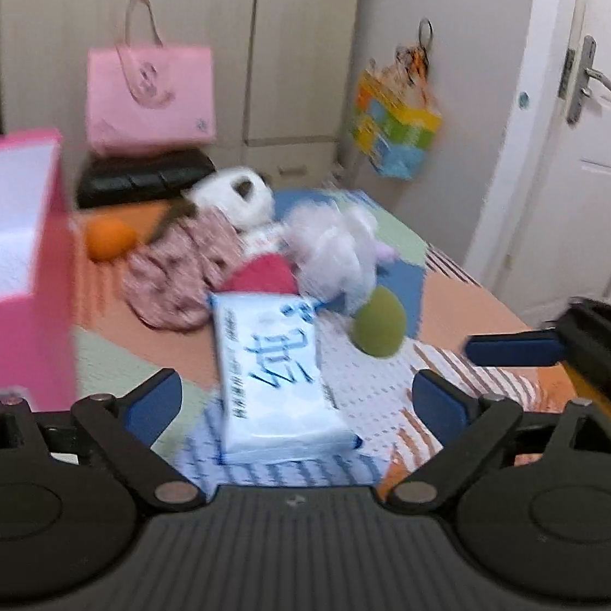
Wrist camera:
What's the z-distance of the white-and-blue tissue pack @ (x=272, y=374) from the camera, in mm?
243 mm
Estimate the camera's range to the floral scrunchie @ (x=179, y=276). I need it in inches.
11.7 in
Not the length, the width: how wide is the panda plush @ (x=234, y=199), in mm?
77 mm
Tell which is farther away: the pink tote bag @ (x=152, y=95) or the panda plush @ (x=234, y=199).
The pink tote bag
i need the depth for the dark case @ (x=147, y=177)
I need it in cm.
89.4 cm
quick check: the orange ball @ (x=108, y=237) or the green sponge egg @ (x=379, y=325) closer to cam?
The green sponge egg
